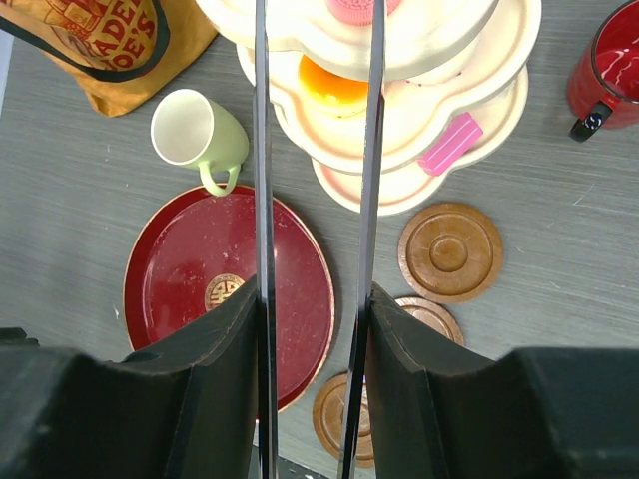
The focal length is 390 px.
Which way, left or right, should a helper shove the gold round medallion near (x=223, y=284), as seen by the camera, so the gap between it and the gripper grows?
left
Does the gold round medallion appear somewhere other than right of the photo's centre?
yes
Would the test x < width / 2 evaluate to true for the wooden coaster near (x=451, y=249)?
no
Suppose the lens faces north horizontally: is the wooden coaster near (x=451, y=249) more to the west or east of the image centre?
east
